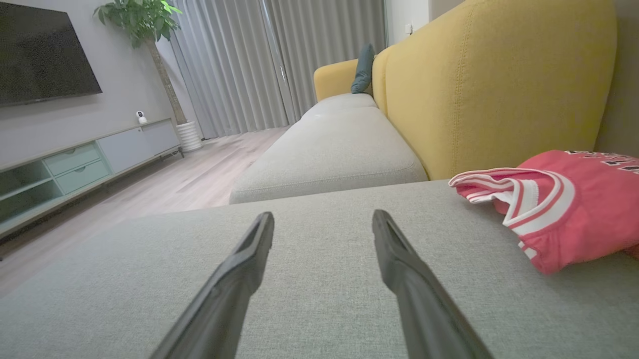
Estimate the camera's range to the spot at pixel (501, 289). (in centimetres)
Around 20.9 cm.
Find a mustard-yellow sofa backrest. Give the pixel, then the depth in centimetres.
(479, 85), 45.6 cm
Which is further off, the spot at pixel (96, 45) or the spot at pixel (63, 116)?
The spot at pixel (96, 45).
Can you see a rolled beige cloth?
No.
